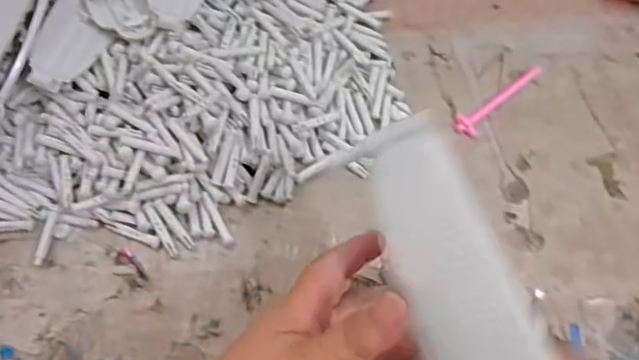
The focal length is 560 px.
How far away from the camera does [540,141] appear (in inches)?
16.64

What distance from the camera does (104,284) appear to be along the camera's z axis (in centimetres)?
36.6

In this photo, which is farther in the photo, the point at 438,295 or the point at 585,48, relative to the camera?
the point at 585,48

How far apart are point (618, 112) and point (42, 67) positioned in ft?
1.390

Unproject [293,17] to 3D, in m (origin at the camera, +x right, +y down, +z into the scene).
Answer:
(-0.020, -0.123, 0.418)

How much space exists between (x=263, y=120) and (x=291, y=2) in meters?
0.115

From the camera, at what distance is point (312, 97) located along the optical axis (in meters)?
0.396

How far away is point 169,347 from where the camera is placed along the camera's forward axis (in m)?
0.351

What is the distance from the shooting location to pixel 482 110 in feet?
1.408

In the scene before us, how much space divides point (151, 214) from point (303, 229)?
103 millimetres

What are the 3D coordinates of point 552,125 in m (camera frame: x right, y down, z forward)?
(0.173, -0.041, 0.429)

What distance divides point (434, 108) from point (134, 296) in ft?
0.826

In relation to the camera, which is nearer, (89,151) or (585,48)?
(89,151)

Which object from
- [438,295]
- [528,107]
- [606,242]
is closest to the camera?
[438,295]

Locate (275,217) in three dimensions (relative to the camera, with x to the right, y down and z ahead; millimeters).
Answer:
(-31, 25, 389)

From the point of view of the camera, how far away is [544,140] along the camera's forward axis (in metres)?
0.423

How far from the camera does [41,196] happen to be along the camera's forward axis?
1.251ft

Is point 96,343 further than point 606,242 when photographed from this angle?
No

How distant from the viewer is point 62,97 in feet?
1.274

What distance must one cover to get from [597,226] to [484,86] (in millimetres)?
128

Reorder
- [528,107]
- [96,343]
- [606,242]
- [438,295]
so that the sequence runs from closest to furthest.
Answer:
[438,295] → [96,343] → [606,242] → [528,107]

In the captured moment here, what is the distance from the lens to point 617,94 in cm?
44.3

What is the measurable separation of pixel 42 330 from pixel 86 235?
0.065 meters
